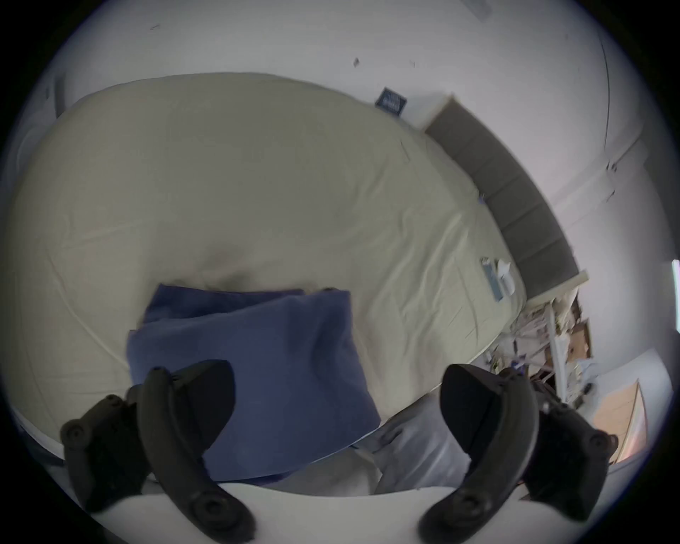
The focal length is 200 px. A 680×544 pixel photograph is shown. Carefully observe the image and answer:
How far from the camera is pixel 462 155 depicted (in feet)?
2.663

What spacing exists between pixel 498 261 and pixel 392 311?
2.019 feet

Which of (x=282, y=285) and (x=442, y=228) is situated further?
(x=442, y=228)

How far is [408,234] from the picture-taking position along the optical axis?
1.297ft

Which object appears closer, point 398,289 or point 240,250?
point 240,250

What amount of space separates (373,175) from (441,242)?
0.232 meters

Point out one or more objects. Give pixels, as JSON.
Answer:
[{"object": "shirt", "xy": [258, 365]}]

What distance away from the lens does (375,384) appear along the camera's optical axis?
0.229 m

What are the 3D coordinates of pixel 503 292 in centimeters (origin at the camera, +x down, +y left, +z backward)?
(6.7, -57.4, -55.3)

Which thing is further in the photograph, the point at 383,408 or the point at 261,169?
the point at 261,169

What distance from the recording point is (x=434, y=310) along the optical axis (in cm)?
33.9

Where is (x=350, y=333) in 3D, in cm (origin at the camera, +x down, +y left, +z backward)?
(7.0, -1.1, -22.7)

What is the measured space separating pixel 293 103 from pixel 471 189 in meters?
0.857

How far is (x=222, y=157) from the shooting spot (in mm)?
258

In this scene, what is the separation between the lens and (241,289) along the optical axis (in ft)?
0.656

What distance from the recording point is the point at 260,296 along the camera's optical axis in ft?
0.676

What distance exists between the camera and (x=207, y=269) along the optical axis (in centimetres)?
18.9
